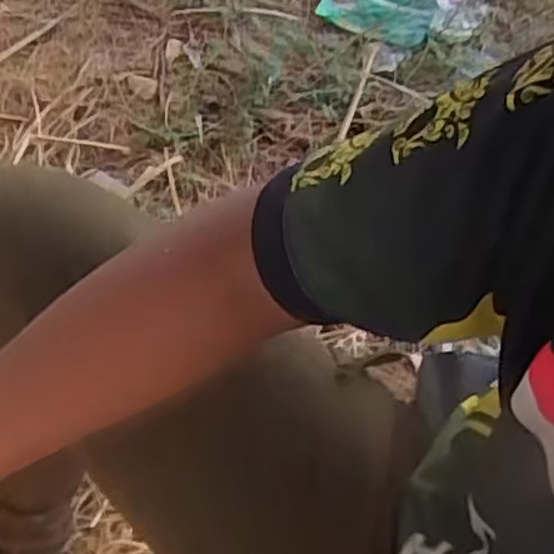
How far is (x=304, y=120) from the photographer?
1008mm

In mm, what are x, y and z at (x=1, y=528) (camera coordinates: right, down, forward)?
(-217, 198, 641)

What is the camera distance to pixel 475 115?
0.291 metres

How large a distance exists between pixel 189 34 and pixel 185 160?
8.86 inches

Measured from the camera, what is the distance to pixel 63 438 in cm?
41.6

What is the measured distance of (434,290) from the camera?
0.336 m

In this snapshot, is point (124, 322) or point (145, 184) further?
point (145, 184)

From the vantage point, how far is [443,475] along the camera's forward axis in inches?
16.09

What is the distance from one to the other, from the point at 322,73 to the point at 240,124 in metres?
0.132

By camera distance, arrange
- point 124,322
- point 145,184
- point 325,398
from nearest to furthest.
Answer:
1. point 124,322
2. point 325,398
3. point 145,184

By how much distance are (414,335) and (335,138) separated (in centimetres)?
69.7

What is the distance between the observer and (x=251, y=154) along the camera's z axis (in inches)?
39.54

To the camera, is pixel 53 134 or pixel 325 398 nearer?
pixel 325 398

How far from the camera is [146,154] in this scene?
100.4cm

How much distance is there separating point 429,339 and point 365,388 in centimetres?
13.1

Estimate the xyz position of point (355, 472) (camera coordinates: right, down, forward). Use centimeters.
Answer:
(4.5, 11.2, 45.3)

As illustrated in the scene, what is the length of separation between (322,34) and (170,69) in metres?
0.215

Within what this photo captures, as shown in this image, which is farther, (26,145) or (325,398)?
(26,145)

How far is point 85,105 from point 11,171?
2.007 ft

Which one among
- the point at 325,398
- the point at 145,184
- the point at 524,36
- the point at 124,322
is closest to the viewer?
the point at 124,322

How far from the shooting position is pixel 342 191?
1.111ft

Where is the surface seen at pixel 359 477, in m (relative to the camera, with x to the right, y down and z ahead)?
(0.047, 0.114, 0.453)

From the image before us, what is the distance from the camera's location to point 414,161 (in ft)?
1.027
